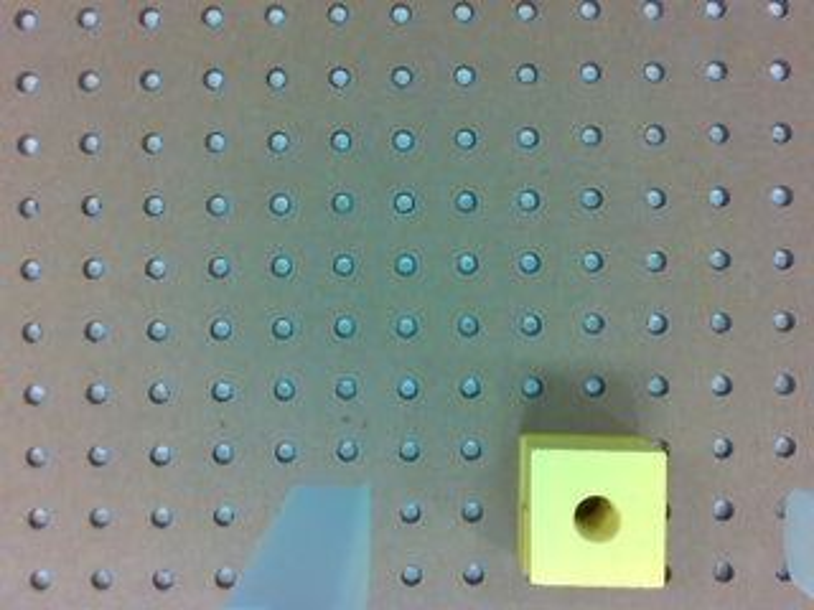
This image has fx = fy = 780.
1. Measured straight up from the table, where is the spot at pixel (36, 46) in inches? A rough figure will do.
0
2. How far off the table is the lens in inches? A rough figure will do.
15
